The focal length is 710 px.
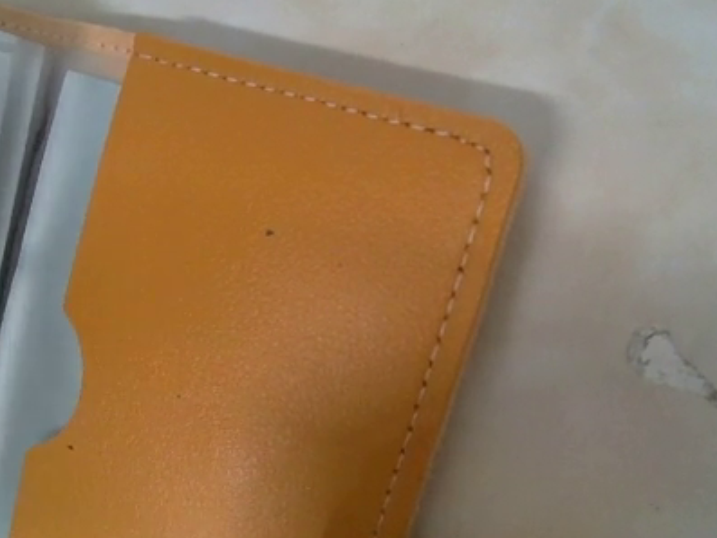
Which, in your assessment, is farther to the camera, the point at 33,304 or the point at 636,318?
the point at 33,304

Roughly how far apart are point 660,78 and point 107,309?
0.079 meters

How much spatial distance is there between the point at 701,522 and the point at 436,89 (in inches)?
2.47

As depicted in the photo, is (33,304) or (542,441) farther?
(33,304)

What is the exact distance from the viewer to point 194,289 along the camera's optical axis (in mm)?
98

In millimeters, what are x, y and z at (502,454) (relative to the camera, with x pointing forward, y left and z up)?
(90, -18, -24)

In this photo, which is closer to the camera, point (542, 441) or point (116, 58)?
point (542, 441)

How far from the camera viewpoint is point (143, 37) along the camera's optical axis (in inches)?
4.05

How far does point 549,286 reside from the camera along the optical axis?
0.089m

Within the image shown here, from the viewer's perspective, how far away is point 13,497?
0.368ft

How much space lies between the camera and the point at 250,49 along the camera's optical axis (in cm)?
10.6

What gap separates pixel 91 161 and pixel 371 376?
5.5cm

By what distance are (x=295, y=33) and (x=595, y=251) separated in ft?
0.170

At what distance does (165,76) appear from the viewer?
10.1 cm

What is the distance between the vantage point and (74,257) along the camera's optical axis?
0.358 feet

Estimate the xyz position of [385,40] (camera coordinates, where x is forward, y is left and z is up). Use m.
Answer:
(0.098, -0.004, 0.031)

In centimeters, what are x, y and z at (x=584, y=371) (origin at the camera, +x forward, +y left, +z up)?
(8.7, -2.8, -1.3)

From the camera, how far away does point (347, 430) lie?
0.295ft

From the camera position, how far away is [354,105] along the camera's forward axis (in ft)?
0.298
